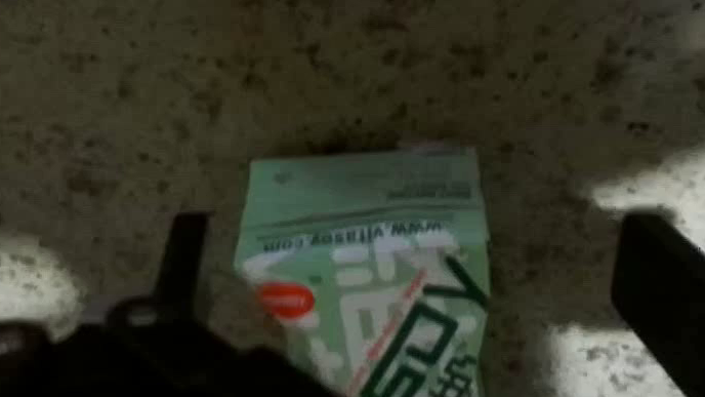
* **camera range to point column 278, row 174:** 20.6 centimetres
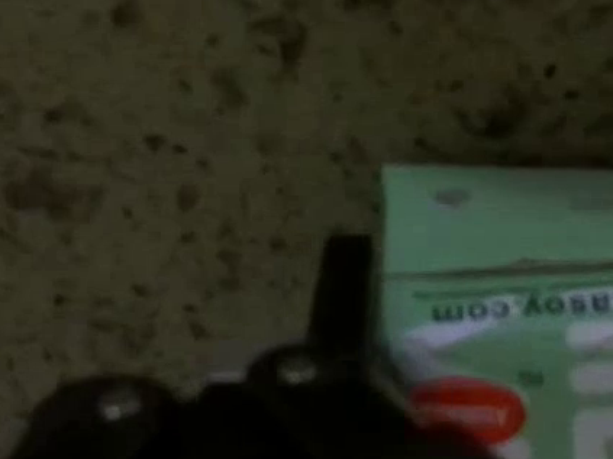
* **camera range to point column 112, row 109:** 17.8 centimetres
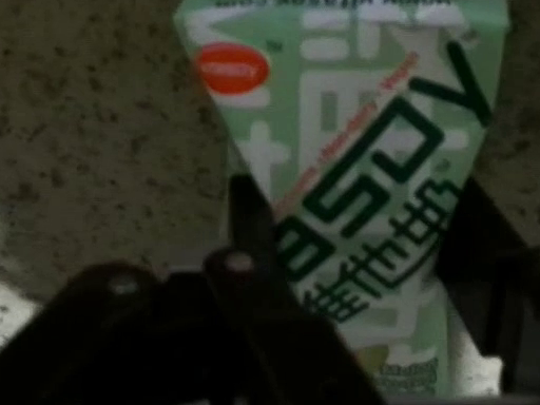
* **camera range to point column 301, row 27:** 13.5 centimetres
